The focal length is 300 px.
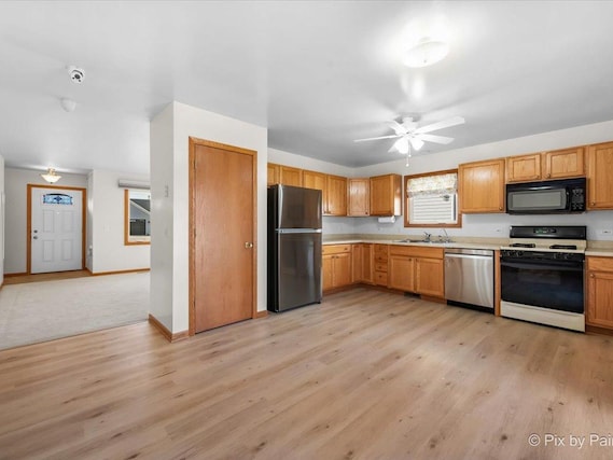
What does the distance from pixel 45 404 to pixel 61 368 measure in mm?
569

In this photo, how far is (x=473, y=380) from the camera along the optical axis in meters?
2.32

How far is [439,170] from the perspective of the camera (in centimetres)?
521

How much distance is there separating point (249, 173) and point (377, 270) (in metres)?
3.01

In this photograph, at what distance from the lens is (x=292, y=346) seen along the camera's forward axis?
297cm

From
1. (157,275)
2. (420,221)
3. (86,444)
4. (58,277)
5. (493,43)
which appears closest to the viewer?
(86,444)

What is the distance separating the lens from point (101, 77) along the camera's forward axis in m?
2.61

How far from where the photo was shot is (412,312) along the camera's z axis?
410 centimetres

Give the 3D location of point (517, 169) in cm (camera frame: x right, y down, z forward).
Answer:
(294, -84, 408)

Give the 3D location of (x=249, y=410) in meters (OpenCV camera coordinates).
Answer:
(-0.38, 1.20, 1.97)

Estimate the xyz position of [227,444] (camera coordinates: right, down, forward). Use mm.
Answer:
(-442, 1211, 1675)

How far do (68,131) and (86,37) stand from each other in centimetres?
291

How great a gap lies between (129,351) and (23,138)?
408cm

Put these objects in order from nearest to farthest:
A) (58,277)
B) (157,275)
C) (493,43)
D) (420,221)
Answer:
1. (493,43)
2. (157,275)
3. (420,221)
4. (58,277)

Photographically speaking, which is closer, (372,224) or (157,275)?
(157,275)

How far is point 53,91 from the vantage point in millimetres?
2904

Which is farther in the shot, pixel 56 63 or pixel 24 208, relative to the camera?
pixel 24 208

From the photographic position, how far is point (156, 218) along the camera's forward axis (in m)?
3.62

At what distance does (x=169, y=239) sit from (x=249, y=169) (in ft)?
4.23

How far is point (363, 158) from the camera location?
18.6ft

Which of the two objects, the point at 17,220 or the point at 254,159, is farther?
the point at 17,220

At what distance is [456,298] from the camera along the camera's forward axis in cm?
434

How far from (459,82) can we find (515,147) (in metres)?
2.39
